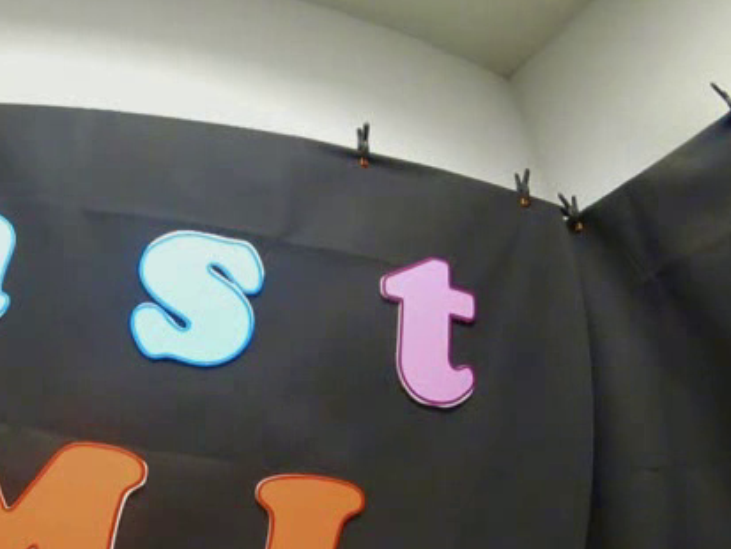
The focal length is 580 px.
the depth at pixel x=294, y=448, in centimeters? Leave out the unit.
79.9
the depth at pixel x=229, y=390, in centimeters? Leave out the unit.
81.3
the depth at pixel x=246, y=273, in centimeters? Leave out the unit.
95.5
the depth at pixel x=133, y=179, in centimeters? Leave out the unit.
103.1
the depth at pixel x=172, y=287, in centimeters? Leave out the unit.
88.5
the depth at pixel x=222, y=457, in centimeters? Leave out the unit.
74.9
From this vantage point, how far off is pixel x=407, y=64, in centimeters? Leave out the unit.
267.1
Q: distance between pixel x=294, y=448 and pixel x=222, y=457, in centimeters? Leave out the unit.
10.9
